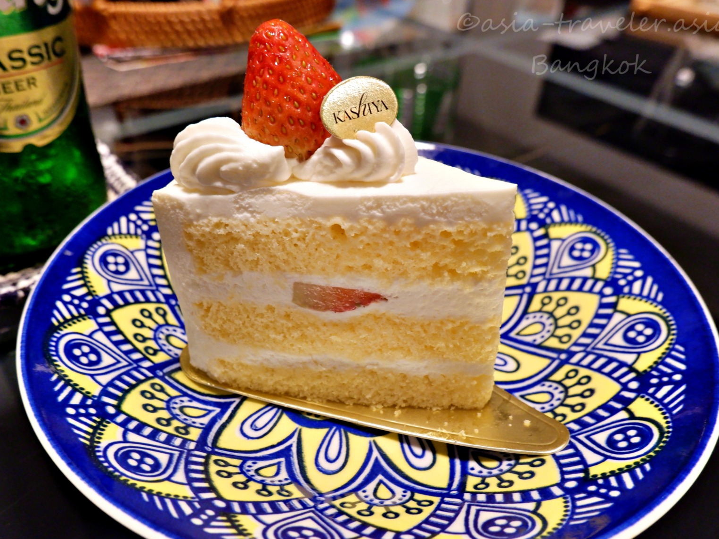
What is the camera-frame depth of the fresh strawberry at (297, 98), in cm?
15.6
